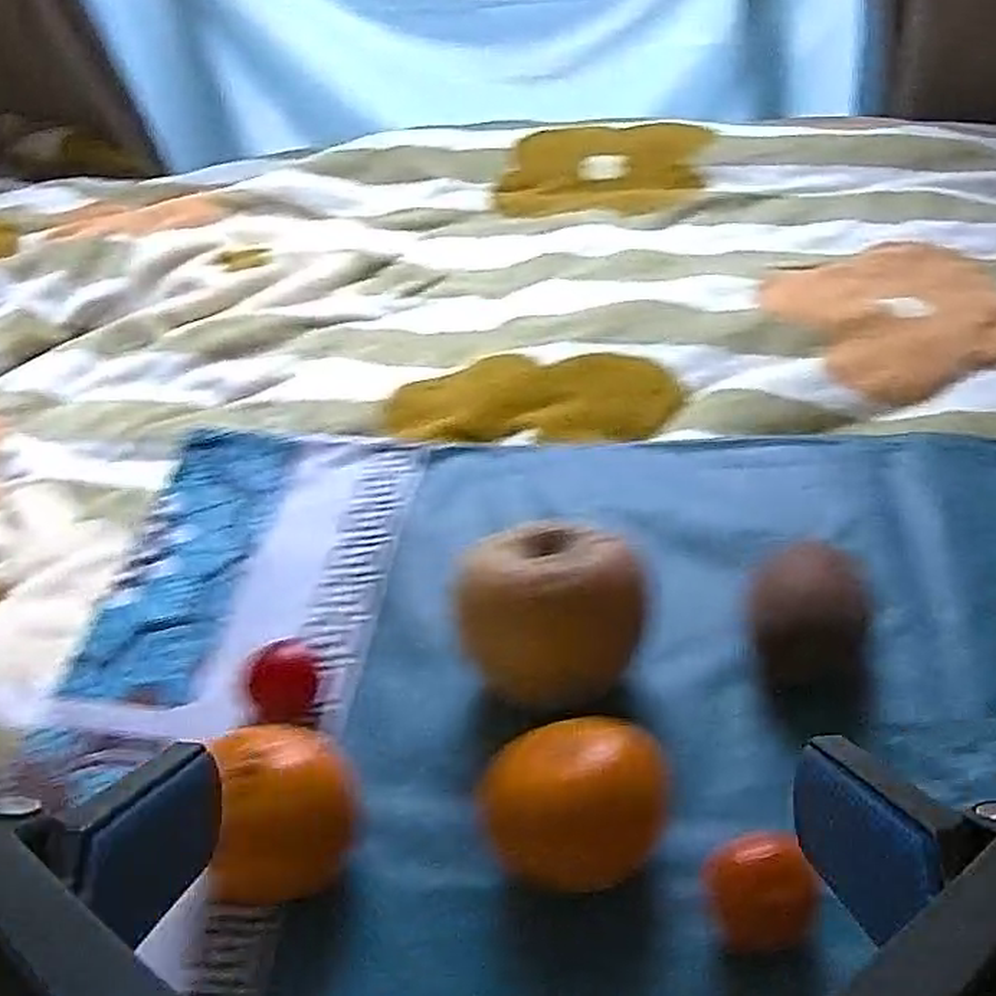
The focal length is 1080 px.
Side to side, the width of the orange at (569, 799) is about 5.7 centimeters.
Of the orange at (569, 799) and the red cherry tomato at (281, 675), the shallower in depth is the orange.
